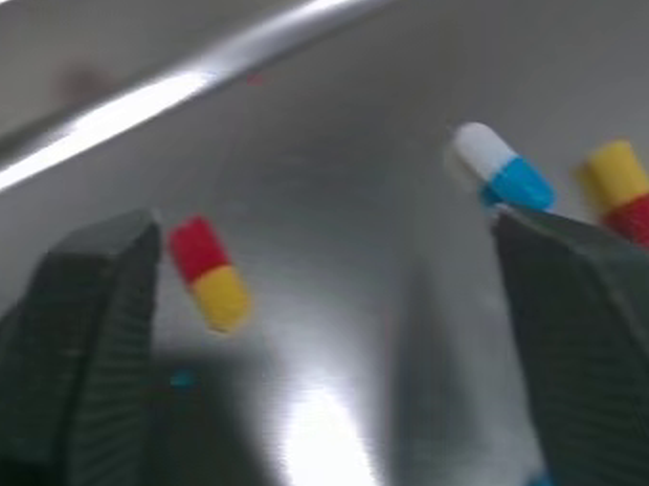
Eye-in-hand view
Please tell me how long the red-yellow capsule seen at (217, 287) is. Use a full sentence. End to end, the red-yellow capsule seen at (217, 287) spans about 0.7 inches.
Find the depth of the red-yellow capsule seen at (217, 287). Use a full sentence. Looking through the camera, the red-yellow capsule seen at (217, 287) is about 4.7 inches away.
